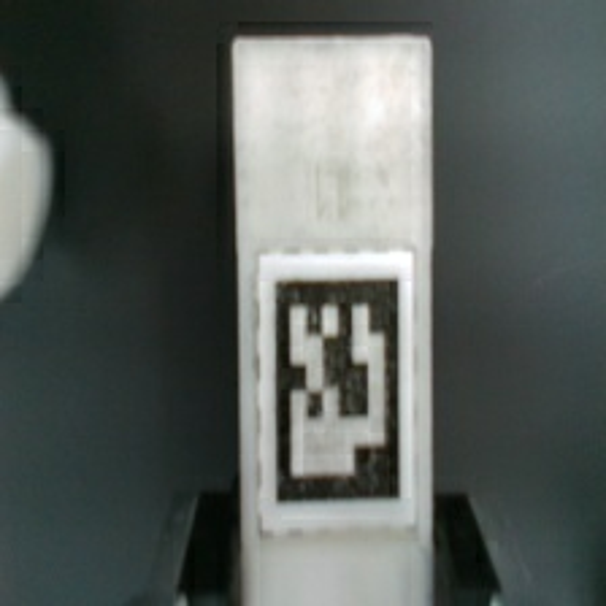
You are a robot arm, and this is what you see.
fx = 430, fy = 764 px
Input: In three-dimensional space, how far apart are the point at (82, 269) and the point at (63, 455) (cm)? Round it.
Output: 3
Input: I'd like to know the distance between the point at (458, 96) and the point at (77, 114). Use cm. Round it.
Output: 9
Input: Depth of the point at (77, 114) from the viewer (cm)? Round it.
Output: 10
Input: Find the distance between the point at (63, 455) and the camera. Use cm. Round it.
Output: 11
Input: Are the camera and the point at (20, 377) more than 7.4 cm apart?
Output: Yes.
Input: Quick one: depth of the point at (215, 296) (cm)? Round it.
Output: 10
